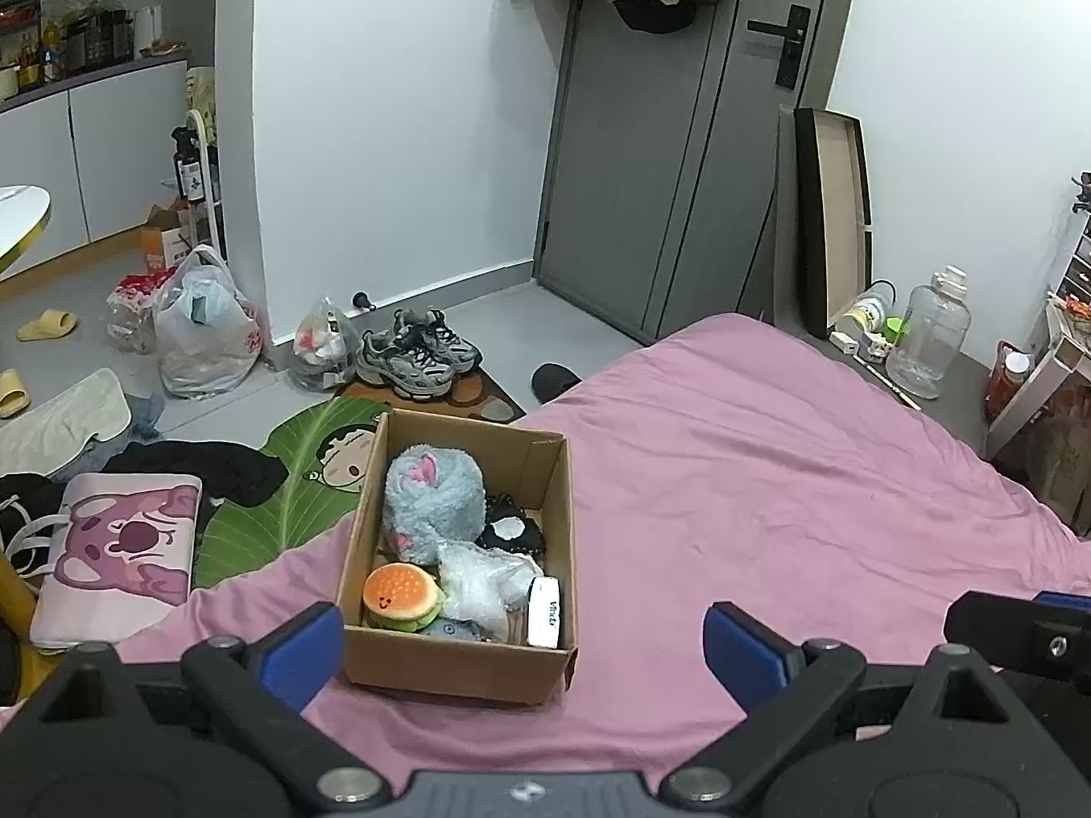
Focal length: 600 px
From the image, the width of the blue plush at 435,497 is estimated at 7.7 centimeters.
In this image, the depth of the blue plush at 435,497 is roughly 44.5 centimeters.
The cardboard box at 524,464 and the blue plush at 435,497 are 8.9 centimeters apart.
